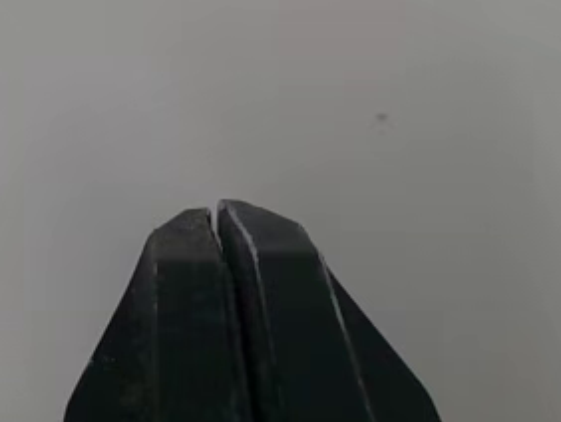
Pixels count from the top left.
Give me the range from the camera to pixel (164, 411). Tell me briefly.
From the lens, pixel (164, 411) is about 63mm away.
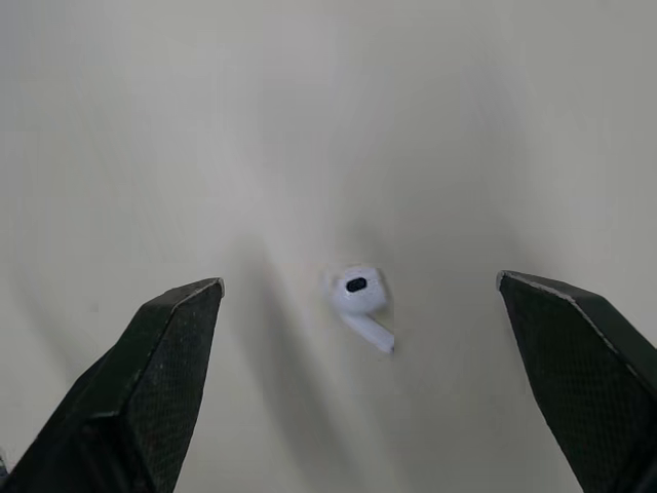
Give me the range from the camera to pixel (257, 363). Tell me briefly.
From the lens, pixel (257, 363) is about 136mm away.
